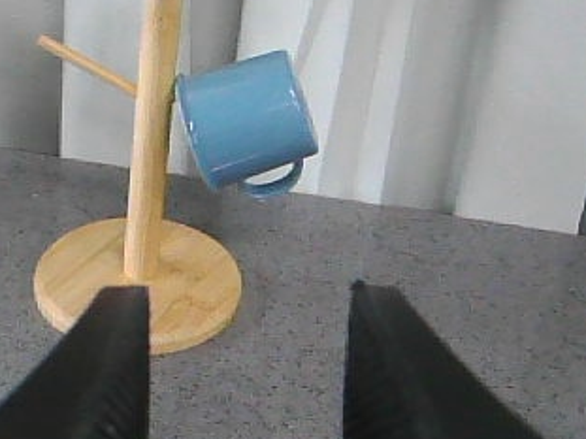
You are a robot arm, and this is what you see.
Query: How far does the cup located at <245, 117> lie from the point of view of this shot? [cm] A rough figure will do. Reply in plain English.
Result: The distance between the lens and the cup located at <245, 117> is 53 cm.
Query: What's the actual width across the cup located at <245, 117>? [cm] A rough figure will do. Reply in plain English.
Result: The span of the cup located at <245, 117> from edge to edge is 7 cm.
